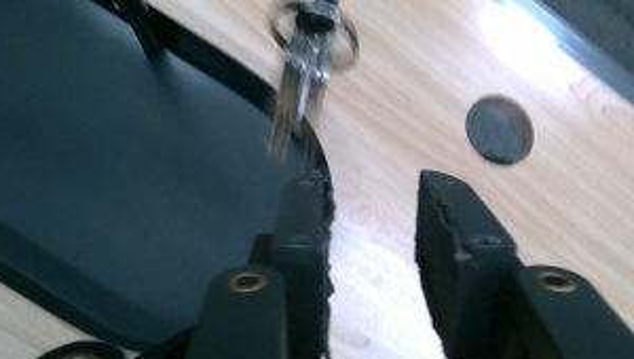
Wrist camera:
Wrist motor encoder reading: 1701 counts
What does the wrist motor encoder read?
The wrist motor encoder reads 1701 counts.

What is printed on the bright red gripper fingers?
The gripper fingers are black rather than bright red, and no printing can be seen on them.

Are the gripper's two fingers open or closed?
The gripper's two fingers are open, with a gap between them.

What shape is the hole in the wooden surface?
The hole in the wooden surface is round.

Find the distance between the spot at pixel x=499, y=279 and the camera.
Close to 2.9 inches.

